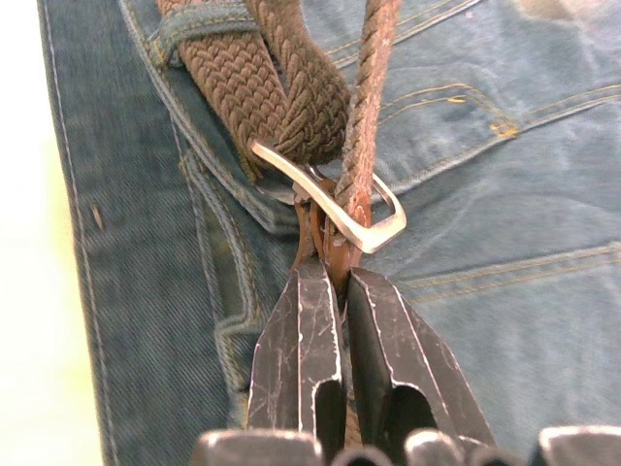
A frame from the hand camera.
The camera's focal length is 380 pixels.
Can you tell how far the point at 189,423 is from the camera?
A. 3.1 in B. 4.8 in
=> B
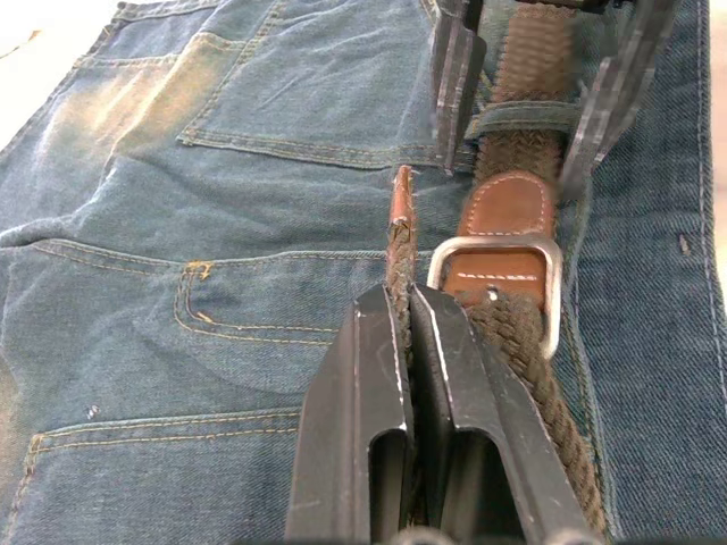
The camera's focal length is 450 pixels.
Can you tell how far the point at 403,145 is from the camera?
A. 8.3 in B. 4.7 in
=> A
